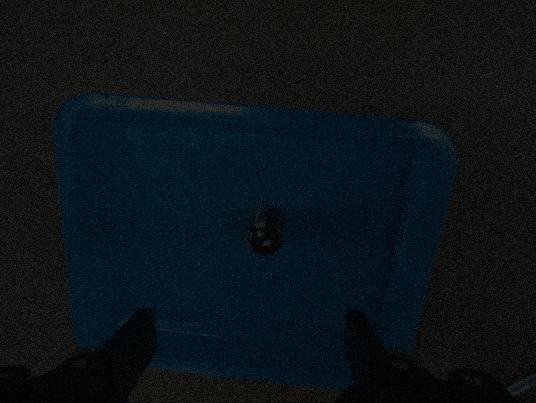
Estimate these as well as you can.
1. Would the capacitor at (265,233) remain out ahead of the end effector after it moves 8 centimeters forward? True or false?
True.
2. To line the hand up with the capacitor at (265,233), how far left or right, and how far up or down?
Right 0.6 centimeters, up 3.1 centimeters.
